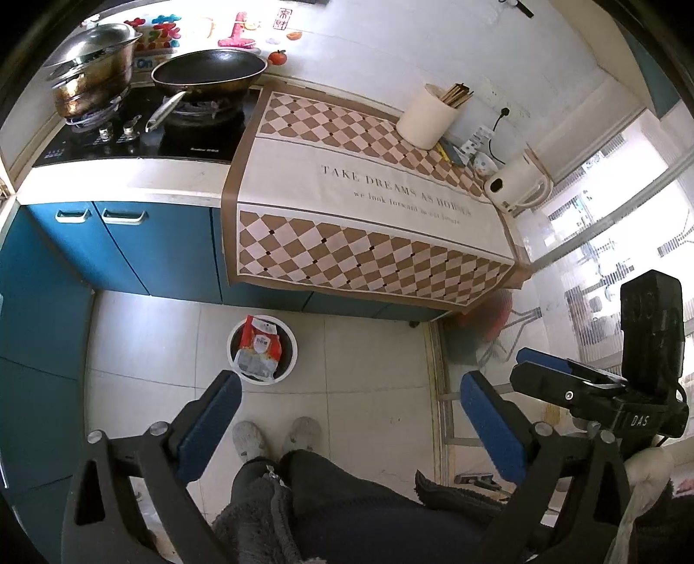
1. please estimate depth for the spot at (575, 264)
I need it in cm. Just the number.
73.3
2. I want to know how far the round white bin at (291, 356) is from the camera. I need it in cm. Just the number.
90.7
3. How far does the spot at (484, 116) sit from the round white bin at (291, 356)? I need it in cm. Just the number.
118.0
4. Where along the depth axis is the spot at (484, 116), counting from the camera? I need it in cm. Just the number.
77.2
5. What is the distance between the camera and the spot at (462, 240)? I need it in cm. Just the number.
66.4
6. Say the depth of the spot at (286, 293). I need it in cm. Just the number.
94.6
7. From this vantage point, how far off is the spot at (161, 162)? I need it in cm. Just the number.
41.8
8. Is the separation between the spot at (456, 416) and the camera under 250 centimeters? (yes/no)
Yes
